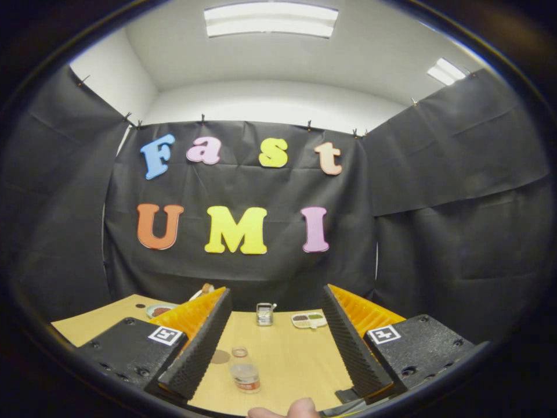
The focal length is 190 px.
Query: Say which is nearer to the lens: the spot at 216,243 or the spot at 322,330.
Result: That would be the spot at 322,330.
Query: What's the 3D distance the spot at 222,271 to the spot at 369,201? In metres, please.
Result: Looks like 1.030m.
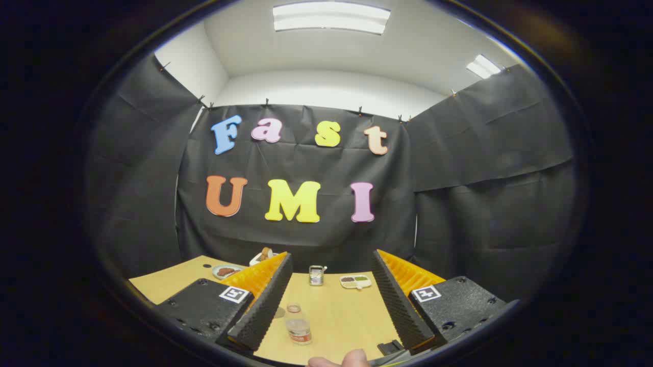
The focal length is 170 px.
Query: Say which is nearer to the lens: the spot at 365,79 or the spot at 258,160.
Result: That would be the spot at 258,160.
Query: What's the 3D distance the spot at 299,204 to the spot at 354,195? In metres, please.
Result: Looks like 0.359m.
